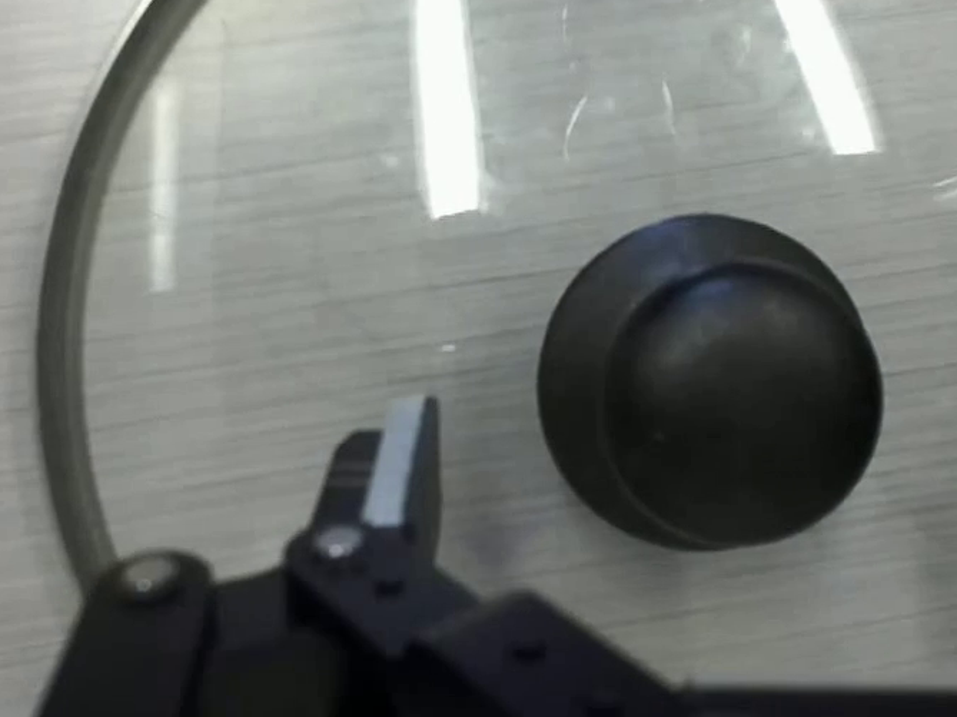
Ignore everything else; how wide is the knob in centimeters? I'd say 5.8 cm.
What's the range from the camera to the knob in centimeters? Depth: 16.8 cm.
